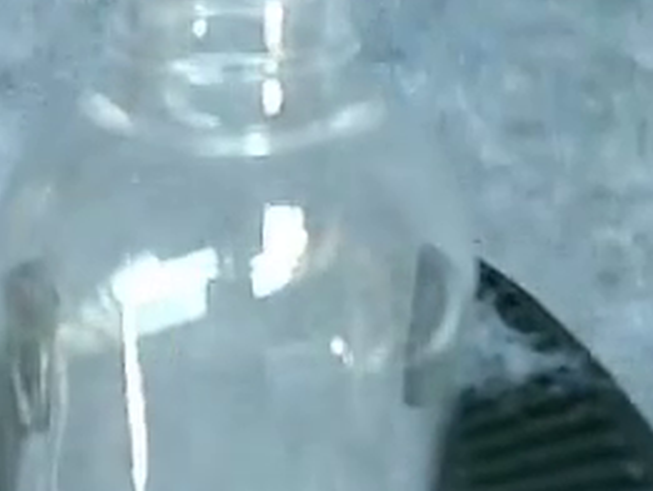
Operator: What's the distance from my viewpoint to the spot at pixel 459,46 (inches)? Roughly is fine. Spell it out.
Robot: seven inches
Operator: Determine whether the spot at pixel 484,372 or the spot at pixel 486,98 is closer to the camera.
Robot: the spot at pixel 484,372
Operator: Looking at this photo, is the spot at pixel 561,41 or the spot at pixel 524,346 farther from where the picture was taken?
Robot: the spot at pixel 561,41
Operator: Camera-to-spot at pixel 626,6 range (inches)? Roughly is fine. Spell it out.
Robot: seven inches
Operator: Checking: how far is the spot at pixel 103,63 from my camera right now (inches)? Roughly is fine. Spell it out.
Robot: seven inches
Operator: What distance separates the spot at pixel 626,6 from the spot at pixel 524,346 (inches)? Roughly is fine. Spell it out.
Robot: four inches
